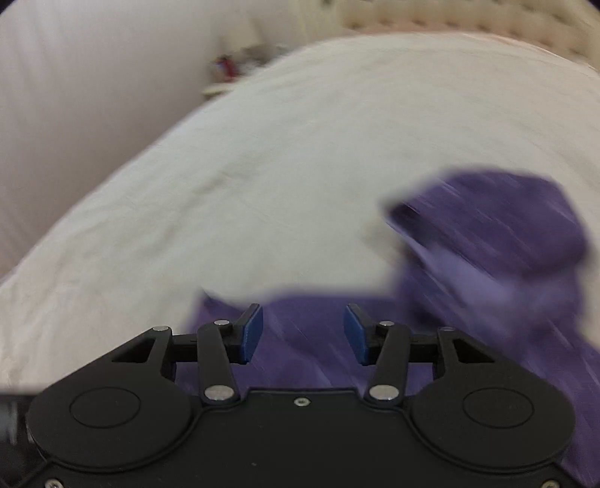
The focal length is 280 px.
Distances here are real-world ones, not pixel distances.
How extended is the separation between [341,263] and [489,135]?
1.252 ft

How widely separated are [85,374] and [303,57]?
1219 millimetres

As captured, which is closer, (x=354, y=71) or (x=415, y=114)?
(x=415, y=114)

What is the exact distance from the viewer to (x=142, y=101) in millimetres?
1142

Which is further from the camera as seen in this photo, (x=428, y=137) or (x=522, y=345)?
(x=428, y=137)

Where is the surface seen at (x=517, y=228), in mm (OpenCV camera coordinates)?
(205, -21, 208)

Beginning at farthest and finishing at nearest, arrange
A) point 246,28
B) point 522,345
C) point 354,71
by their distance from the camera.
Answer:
1. point 246,28
2. point 354,71
3. point 522,345

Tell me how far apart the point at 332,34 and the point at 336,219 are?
1326 mm

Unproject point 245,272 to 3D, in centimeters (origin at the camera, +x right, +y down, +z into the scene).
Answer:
(-6.9, 2.5, 32.7)

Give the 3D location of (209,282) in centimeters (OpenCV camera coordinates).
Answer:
(-11.5, 3.8, 32.8)

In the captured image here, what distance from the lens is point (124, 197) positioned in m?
0.513

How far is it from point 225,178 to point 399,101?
1.357 feet

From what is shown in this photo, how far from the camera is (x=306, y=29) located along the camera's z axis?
3.790 feet

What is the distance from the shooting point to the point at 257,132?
568 mm

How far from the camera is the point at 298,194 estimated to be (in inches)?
15.88

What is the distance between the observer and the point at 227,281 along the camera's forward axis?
0.322 metres

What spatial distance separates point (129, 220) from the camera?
446 millimetres

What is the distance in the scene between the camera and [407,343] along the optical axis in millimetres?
81

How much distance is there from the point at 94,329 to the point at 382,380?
396 mm

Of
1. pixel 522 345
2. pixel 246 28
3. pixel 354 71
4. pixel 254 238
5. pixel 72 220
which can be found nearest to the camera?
pixel 522 345

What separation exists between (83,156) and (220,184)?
1.113 meters

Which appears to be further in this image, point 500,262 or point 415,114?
point 415,114

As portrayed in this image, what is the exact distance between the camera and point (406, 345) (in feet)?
0.264
